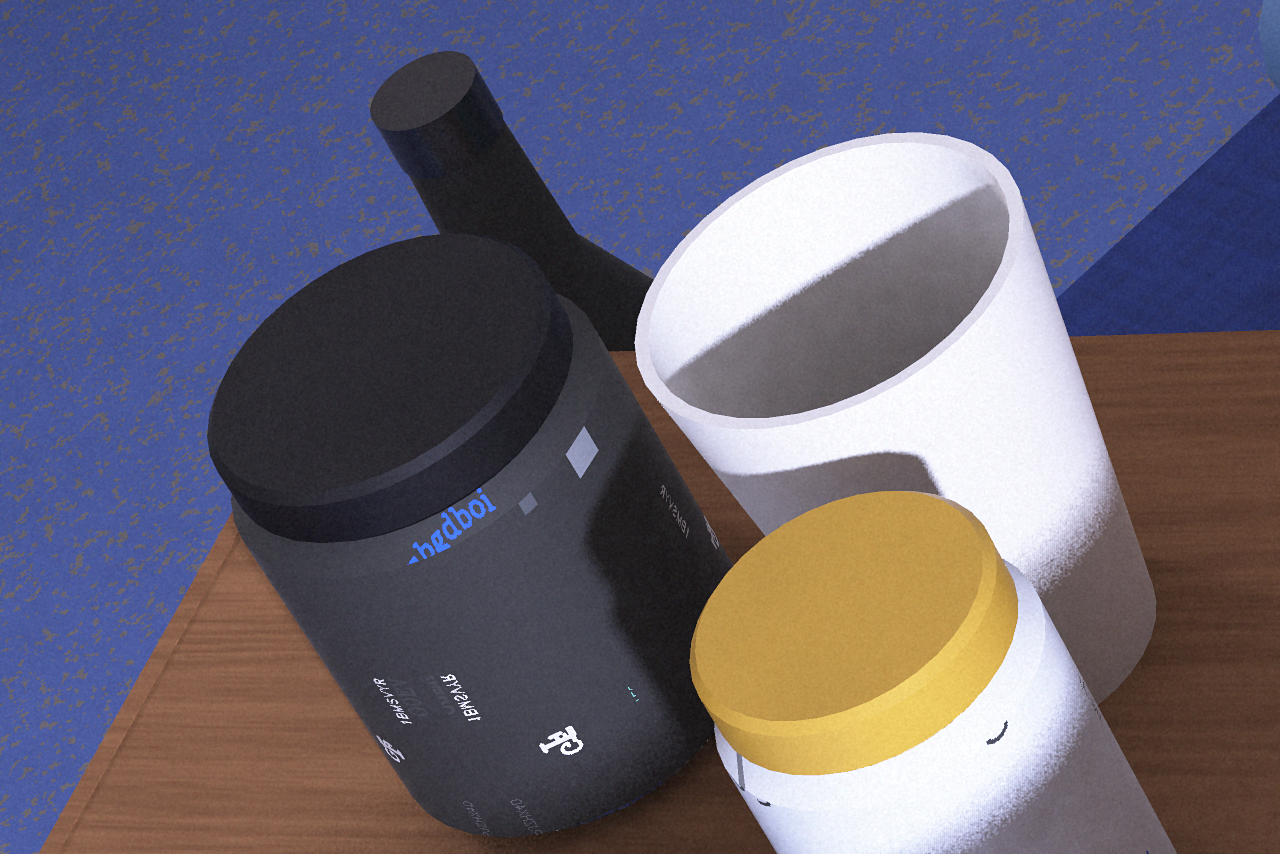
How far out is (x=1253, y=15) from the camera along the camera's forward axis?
10.148 feet

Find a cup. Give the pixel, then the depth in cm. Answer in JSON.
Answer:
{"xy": [860, 311], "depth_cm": 113.7}

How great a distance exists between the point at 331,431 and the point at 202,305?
2.218 meters

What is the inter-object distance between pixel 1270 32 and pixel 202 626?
1.487 ft

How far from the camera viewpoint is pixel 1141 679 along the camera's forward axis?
112.9 cm

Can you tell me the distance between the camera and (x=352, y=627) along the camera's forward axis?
113.1 cm

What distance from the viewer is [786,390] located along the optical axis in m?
1.136

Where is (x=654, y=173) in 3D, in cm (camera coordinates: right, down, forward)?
(0.9, -15.1, 322.9)

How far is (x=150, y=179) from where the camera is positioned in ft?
11.338

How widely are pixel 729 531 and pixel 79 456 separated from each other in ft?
6.823

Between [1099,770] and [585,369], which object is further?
[585,369]

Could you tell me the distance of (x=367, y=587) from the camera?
44.04 inches

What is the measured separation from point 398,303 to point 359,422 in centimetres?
3.6

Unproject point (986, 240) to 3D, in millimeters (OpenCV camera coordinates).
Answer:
(71, -38, 1113)

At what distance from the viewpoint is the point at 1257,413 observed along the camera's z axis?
117.4 centimetres

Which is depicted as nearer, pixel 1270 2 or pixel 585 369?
pixel 585 369

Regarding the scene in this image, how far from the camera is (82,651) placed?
312.8 centimetres

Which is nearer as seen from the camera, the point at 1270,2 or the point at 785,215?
the point at 785,215
